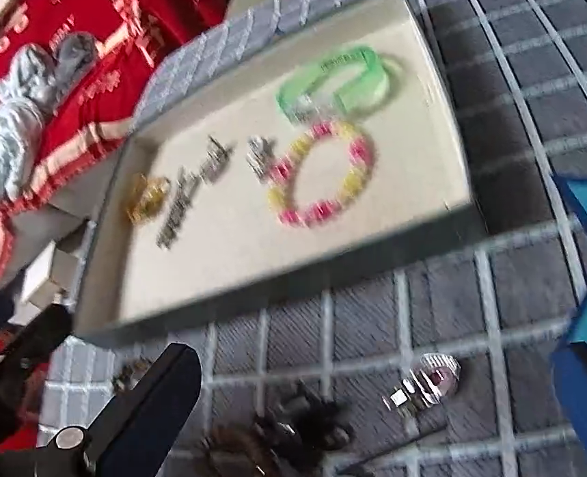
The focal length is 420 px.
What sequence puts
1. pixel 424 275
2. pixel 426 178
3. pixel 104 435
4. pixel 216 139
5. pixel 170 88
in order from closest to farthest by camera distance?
pixel 104 435
pixel 424 275
pixel 426 178
pixel 216 139
pixel 170 88

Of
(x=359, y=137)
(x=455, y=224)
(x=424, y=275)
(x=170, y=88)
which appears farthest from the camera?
(x=170, y=88)

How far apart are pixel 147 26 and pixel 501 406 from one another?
0.987 meters

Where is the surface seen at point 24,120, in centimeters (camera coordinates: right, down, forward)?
(-95.3, -38.6, 120.2)

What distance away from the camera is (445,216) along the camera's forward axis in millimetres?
154

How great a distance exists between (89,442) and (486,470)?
0.135 m

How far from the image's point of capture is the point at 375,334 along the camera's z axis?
0.184 m

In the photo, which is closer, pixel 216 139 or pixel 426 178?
pixel 426 178

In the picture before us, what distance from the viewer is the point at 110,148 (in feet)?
3.743

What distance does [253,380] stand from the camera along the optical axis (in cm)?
21.2

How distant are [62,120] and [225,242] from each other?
1.225m

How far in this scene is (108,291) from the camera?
32.3cm

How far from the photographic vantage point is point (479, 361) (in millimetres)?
151

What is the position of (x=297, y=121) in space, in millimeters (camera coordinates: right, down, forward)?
(1, -76, 270)

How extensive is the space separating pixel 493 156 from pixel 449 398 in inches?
4.69

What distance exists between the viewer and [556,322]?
0.457ft

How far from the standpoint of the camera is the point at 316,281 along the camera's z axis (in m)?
0.199

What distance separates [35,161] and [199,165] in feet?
4.103

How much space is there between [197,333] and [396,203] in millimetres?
142

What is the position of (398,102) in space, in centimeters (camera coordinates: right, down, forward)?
(6.2, -8.4, 24.3)

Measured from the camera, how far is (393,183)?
0.707 ft

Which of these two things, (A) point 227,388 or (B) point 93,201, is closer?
(A) point 227,388

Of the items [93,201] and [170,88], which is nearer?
[170,88]
